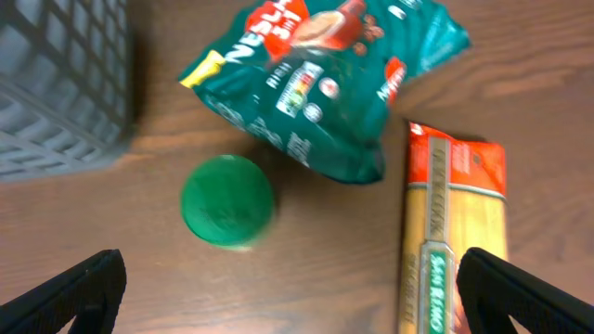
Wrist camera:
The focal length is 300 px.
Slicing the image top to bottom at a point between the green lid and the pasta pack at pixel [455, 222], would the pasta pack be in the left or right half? right
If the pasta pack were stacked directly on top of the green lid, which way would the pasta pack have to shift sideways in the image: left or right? left
